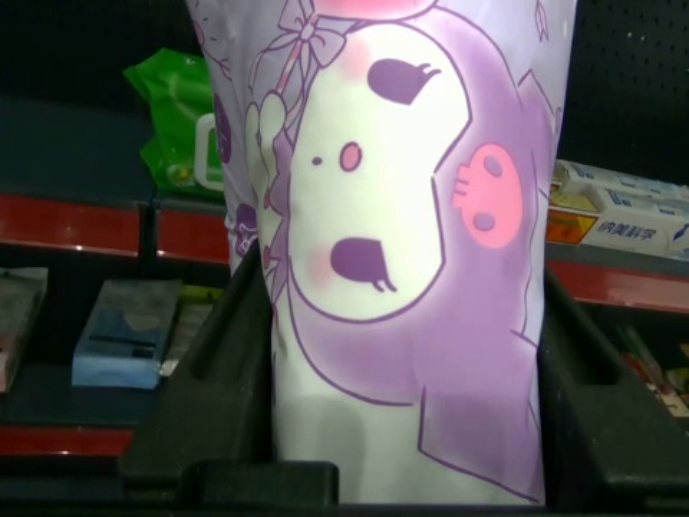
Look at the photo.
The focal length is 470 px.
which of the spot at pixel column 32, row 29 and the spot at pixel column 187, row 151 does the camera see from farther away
spot at pixel column 32, row 29
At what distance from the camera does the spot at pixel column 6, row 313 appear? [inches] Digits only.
27.7
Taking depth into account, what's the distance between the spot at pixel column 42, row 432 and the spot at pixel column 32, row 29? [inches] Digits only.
20.5
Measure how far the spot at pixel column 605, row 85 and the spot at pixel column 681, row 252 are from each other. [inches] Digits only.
12.1
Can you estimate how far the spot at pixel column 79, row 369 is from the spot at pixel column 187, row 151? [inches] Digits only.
18.7
